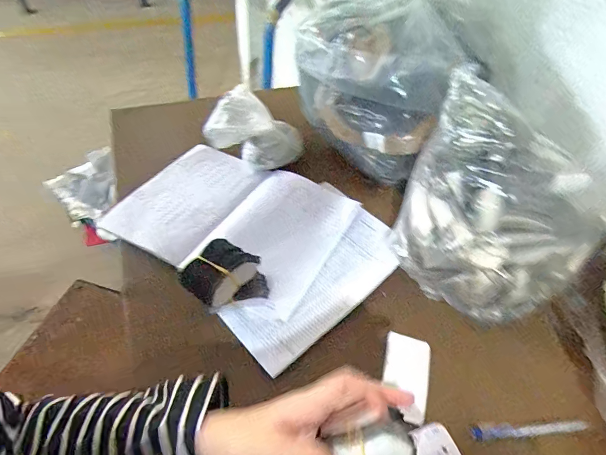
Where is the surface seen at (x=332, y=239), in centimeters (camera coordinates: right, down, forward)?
(4.6, 1.9, 56.8)

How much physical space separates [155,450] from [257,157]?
0.45 metres

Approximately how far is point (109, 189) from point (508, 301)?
124.8 cm

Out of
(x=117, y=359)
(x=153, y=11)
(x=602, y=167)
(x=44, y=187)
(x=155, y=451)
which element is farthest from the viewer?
(x=153, y=11)

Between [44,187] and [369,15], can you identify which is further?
[44,187]

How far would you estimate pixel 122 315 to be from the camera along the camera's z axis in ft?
2.35

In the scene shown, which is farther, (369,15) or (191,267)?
(369,15)

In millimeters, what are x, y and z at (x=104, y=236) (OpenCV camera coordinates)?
(-644, 30, 1188)

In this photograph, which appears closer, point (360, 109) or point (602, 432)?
point (602, 432)

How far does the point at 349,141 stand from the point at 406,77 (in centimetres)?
14.4

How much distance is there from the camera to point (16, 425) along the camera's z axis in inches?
13.12

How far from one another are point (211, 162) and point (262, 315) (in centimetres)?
32.6

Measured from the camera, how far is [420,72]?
0.55 m

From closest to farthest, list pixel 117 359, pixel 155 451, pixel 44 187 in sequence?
pixel 155 451
pixel 117 359
pixel 44 187

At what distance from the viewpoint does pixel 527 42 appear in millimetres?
593

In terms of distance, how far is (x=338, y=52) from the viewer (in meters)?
0.60

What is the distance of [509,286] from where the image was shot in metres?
0.41

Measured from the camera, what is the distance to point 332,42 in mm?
612

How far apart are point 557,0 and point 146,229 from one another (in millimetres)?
714

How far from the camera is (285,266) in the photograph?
531 millimetres

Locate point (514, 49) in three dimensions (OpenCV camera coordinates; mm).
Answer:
(350, -294, 604)

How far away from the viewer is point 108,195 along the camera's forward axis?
125.2cm

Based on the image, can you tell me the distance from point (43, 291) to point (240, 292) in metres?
1.27
